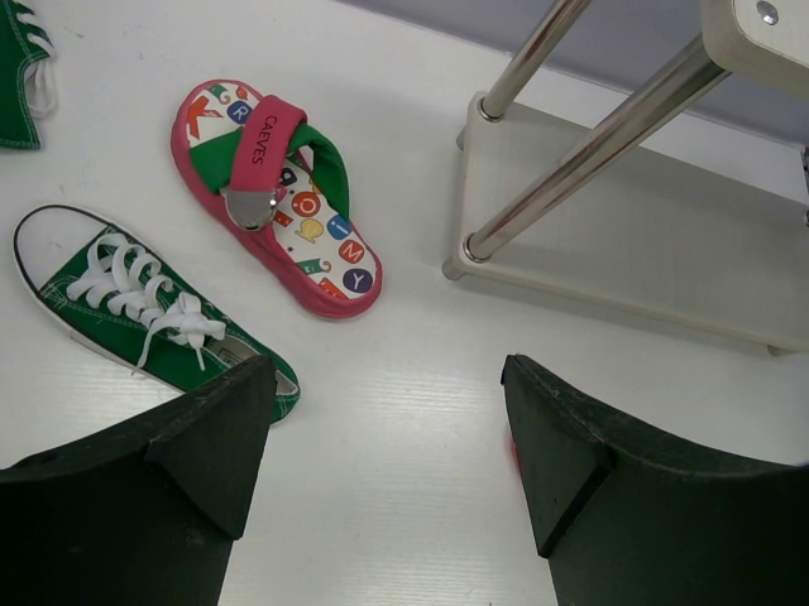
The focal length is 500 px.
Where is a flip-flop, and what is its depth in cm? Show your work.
Pixel: (240, 139)
Opposite edges: (189, 95), (380, 286)
Span in pixels = √((380 - 189)² + (286 - 95)²) = 270 px
Real span ≈ 24.5 cm
Depth = focal length × real span / span in pixels = 500 × 24.5 / 270 = 45.4 cm
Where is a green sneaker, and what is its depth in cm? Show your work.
Pixel: (108, 287)
Opposite edges: (118, 361), (184, 281)
Span in pixels = √((184 - 118)² + (361 - 281)²) = 104 px
Real span ≈ 8.0 cm
Depth = focal length × real span / span in pixels = 500 × 8.0 / 104 = 38.5 cm
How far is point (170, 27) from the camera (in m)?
0.491
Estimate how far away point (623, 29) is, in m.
0.588
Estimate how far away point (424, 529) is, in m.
0.450
